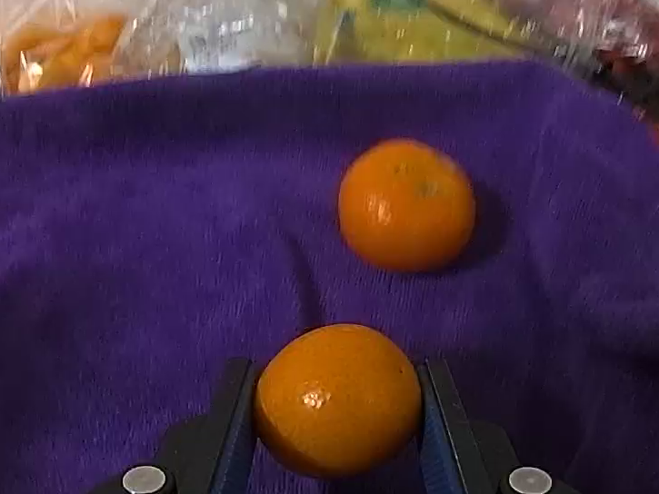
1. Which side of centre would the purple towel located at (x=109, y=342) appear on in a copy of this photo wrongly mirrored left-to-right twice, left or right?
left
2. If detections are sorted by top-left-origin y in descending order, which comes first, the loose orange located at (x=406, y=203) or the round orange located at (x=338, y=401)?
the round orange
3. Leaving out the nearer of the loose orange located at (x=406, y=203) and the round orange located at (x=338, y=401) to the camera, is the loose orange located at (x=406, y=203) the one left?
yes
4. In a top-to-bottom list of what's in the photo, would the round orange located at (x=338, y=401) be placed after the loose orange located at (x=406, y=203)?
yes
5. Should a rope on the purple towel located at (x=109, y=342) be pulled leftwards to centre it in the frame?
no
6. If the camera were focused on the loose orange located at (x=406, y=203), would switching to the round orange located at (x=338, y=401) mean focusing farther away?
no
